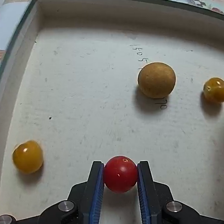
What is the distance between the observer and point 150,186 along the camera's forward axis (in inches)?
3.61

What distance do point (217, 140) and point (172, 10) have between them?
116mm

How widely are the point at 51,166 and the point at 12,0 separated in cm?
18.9

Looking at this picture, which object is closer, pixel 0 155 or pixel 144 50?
pixel 0 155

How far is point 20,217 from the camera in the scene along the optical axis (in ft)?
0.42

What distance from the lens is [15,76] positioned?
5.93 inches

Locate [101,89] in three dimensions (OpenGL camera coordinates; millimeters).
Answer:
(-8, 18, -158)

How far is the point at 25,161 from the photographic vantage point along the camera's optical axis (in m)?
0.12

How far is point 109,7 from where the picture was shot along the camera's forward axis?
0.16m

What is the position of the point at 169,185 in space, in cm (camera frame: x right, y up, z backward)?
(4.1, -5.3, -13.6)

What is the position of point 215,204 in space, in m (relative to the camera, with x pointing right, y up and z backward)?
(0.080, -0.072, -0.132)

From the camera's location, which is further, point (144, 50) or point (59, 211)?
point (144, 50)

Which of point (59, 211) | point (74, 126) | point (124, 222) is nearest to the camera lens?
point (59, 211)

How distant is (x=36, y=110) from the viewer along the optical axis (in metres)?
0.15

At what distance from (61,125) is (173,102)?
0.288 feet

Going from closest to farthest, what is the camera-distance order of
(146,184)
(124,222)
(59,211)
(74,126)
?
(59,211) < (146,184) < (124,222) < (74,126)

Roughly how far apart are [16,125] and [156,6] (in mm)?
153

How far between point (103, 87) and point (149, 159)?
0.07m

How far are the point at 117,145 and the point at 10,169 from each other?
3.39 inches

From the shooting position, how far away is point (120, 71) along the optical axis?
0.532 ft

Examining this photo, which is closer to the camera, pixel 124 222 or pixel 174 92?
pixel 124 222

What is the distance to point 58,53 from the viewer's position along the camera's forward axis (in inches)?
6.63

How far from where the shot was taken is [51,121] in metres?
0.15
